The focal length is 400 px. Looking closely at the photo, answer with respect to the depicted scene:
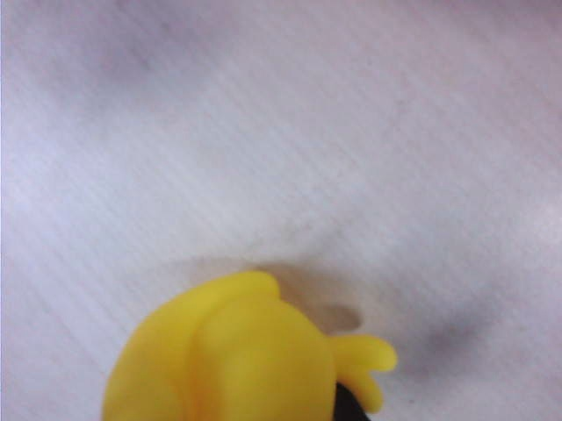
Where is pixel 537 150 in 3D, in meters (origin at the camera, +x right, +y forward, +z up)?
(0.056, 0.089, 0.013)

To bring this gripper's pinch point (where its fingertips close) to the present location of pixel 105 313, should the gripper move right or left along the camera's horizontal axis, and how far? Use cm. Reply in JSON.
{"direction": "left", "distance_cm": 4.3}

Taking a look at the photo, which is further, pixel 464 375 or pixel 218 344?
pixel 464 375

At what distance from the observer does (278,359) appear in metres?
0.08

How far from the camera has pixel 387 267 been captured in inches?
3.93

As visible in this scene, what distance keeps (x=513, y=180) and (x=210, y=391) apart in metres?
0.08

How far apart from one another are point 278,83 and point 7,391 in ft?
0.42

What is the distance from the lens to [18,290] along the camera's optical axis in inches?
4.61

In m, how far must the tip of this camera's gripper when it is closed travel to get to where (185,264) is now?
0.03

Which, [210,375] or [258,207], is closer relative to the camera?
[210,375]

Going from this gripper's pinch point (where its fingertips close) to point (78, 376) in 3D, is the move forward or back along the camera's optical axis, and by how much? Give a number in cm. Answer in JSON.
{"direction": "forward", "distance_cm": 2.5}

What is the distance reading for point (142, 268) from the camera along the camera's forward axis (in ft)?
0.36

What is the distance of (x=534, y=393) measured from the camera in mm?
102

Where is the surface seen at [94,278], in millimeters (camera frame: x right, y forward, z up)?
(-54, 113, -19)

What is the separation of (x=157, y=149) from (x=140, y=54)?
23 mm

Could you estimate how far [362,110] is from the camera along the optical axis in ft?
0.30

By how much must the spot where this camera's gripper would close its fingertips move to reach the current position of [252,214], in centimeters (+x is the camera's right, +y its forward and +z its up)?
(0.0, 0.6, 3.6)

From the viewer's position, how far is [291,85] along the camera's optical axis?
9.3 centimetres

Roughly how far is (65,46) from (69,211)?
42 mm

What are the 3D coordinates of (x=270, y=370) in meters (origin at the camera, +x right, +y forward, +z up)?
(-0.003, 0.075, -0.030)

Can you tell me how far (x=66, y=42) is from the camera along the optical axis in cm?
9.9

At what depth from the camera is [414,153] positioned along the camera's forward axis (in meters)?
0.09

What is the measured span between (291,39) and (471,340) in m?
0.09

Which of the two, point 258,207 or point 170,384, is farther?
point 258,207

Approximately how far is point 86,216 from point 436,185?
0.09m
